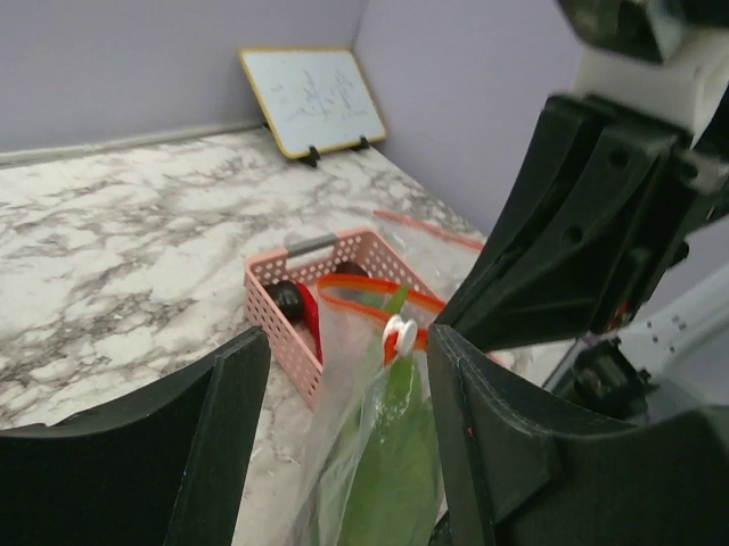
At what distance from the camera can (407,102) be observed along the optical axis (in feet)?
3.107

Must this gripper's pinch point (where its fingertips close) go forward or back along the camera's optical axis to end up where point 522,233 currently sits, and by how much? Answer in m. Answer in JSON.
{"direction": "forward", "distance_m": 0.046}

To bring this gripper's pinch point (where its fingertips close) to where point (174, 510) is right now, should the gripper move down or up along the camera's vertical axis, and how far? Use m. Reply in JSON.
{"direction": "down", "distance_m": 0.020}

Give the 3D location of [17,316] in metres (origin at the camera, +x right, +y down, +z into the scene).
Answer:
(-0.372, 0.040, 0.467)

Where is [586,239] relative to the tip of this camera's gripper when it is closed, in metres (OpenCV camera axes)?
(0.093, -0.034, 0.026)

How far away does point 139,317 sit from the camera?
51.3 centimetres

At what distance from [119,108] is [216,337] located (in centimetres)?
44.4

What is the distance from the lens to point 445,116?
898 mm

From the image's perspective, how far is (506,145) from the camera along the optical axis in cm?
83.7

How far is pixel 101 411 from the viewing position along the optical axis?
78 mm

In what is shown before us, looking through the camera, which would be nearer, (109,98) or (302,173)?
(109,98)

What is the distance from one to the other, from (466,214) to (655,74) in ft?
2.575

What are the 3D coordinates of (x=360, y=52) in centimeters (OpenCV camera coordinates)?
(-1.8, -50.1, 98.3)

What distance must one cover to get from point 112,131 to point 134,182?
13.1 cm

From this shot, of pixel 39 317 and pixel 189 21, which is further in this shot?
pixel 189 21

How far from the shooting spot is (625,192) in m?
0.165

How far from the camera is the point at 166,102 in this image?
0.761 m

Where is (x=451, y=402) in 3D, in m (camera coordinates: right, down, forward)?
(0.020, 0.030, 0.109)

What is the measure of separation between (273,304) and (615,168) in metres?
0.379

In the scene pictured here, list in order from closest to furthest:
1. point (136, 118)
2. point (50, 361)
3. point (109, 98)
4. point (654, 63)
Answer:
point (654, 63) → point (50, 361) → point (109, 98) → point (136, 118)

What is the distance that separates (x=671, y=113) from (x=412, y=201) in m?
0.722

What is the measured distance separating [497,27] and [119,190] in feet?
2.223

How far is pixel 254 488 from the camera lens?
0.428 m

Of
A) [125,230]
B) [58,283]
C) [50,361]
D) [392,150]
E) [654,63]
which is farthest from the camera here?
[392,150]

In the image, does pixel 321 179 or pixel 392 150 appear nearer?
pixel 321 179

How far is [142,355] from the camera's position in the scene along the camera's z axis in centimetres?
48.4

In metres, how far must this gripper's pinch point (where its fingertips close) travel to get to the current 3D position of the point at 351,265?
0.482
